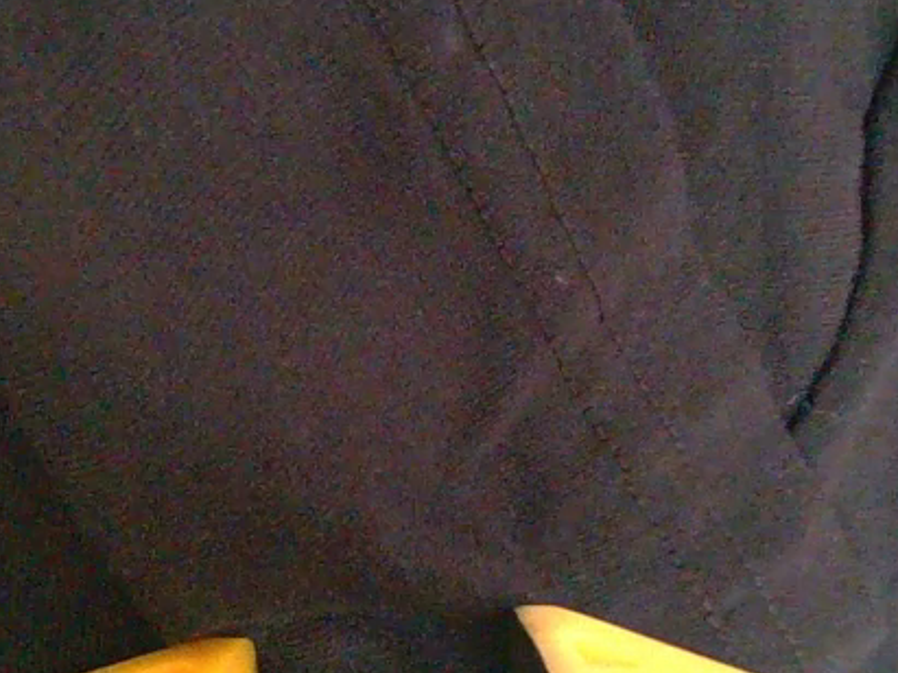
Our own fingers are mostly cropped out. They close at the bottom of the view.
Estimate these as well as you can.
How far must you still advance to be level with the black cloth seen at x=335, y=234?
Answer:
10mm
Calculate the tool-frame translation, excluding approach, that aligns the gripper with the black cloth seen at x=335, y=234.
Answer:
left by 4mm / up by 44mm
